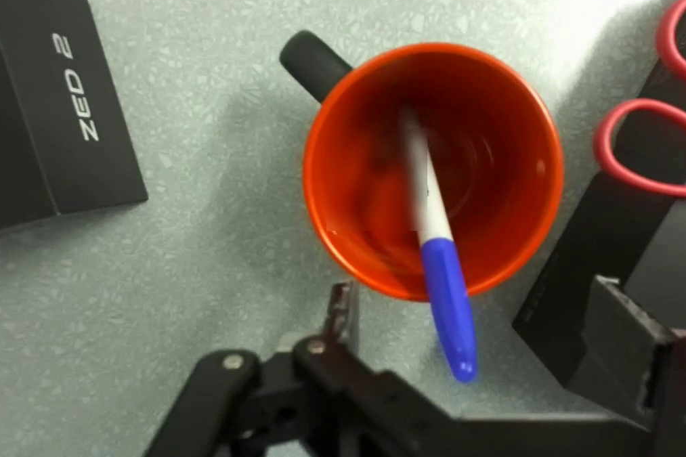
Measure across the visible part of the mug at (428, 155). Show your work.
Real size ≈ 8.6 cm
Endpoints: (302, 178), (556, 133)
Size in pixels = √((556 − 302)² + (178 − 133)²) = 258 px
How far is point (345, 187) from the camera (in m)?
0.225
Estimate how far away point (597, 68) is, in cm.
24.9
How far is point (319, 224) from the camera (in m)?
0.168
